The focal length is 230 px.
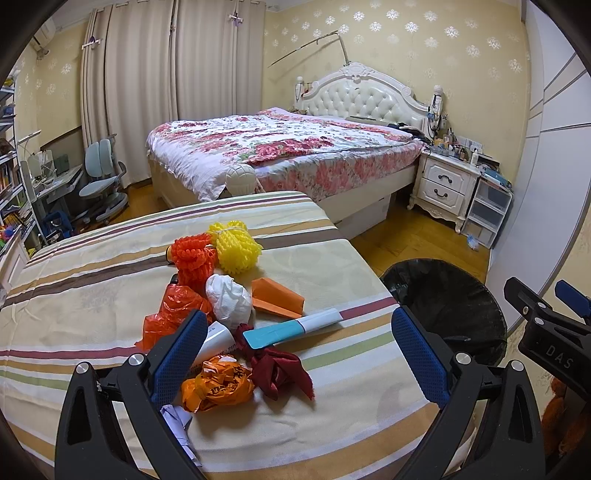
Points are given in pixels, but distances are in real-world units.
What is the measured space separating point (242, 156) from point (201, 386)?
0.72 metres

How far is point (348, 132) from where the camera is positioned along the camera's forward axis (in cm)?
132.1

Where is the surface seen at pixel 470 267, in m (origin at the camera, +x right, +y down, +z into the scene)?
(1.174, 0.131, 1.225)

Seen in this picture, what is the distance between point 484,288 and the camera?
1.104 feet

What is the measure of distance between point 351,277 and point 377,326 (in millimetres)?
77

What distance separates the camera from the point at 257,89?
104.72 inches

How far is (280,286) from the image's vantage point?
0.746 feet

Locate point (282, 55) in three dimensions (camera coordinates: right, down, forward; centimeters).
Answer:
(-23.9, -276.4, 236.2)

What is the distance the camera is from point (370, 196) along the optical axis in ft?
4.18

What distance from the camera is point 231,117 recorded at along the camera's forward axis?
2018 millimetres

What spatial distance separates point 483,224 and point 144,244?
2.06 meters

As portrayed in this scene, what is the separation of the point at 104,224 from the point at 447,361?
240.8cm

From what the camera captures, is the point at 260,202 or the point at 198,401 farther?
the point at 260,202

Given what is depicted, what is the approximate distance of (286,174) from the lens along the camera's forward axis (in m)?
0.75

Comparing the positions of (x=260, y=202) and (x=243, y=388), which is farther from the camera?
(x=260, y=202)

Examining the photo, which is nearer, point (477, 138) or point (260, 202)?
point (260, 202)

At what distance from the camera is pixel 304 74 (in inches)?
93.85

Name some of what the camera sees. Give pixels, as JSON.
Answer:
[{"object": "striped cloth", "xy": [92, 281]}]
